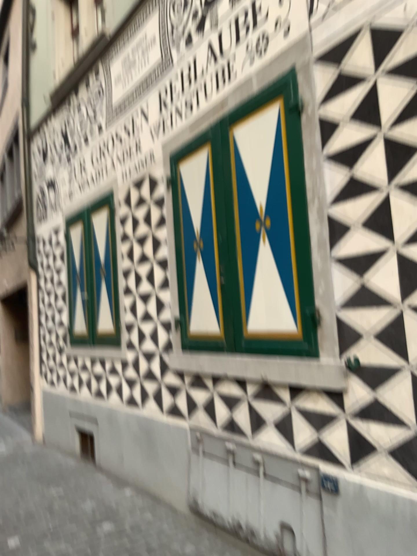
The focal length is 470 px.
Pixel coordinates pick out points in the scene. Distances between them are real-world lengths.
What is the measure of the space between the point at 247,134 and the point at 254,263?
2.65ft

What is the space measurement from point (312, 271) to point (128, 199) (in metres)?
2.47

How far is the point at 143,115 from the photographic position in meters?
4.22

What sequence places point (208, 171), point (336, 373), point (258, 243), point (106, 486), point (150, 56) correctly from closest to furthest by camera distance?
1. point (336, 373)
2. point (258, 243)
3. point (208, 171)
4. point (150, 56)
5. point (106, 486)

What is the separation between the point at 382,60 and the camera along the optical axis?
2.11 meters

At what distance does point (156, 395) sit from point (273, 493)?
5.00ft

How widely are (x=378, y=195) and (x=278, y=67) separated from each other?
107cm

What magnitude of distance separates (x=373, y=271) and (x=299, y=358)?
69 centimetres

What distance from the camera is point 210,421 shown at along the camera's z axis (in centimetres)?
341

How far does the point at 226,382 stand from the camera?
3.22 meters

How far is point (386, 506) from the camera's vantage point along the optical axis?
214cm

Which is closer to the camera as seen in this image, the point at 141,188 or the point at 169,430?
the point at 169,430

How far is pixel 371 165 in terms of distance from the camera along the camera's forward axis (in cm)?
217

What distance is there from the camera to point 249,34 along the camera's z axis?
292 centimetres

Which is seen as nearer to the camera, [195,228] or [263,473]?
[263,473]

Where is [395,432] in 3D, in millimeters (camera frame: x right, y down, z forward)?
(833, 698, 2100)

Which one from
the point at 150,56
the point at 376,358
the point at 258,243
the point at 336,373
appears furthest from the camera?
the point at 150,56

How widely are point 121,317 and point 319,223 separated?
263 centimetres

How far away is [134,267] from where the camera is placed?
14.0ft

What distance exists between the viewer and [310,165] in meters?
2.50

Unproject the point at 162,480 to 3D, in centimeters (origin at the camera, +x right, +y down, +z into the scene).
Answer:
(-40, 173, 399)

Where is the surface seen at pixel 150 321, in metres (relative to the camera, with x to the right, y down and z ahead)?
(-0.52, 0.39, 4.10)

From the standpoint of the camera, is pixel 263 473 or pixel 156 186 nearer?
pixel 263 473
